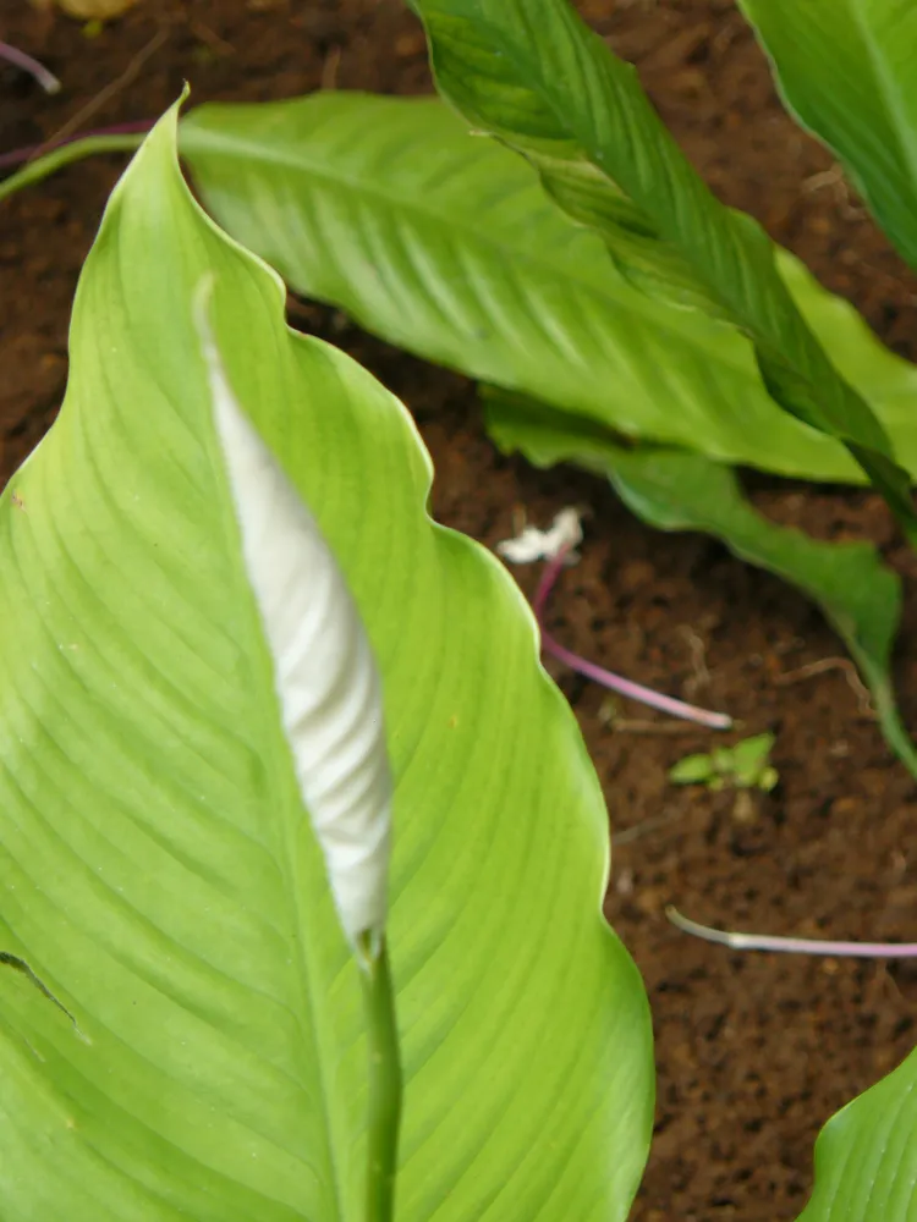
How long is the small green seedling near (x=730, y=766) in reality? A rough figure will do.
Answer: 1 inch
